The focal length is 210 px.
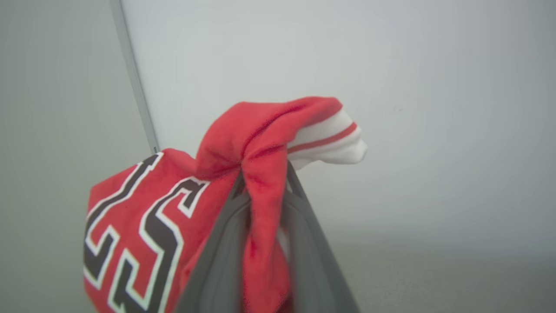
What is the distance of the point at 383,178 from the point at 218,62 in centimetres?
51.6

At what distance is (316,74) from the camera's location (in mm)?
494

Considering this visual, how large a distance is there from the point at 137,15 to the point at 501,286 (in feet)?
3.343

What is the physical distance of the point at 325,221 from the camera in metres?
0.620

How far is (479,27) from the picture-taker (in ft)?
1.241

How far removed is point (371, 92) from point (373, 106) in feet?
0.108

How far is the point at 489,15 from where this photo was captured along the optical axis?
0.367 meters

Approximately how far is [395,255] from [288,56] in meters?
0.487

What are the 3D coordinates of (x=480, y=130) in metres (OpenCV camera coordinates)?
(0.435, -0.041, 0.434)

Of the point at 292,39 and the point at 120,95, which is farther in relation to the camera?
the point at 120,95

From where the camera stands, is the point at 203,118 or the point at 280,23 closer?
the point at 280,23

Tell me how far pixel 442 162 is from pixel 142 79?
84.8 cm

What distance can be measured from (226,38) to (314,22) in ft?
0.711

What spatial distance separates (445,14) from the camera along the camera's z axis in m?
0.388

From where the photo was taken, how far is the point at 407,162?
0.500 meters

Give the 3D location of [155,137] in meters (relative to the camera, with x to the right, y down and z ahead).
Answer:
(-0.403, -0.041, 0.703)

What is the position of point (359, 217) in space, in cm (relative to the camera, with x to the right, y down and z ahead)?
(23.0, 18.8, 58.7)

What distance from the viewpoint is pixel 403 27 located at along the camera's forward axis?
1.360 ft

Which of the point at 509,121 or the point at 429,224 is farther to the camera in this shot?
the point at 429,224

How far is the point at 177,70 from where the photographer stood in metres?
0.598

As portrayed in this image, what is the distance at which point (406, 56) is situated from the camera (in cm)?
43.1
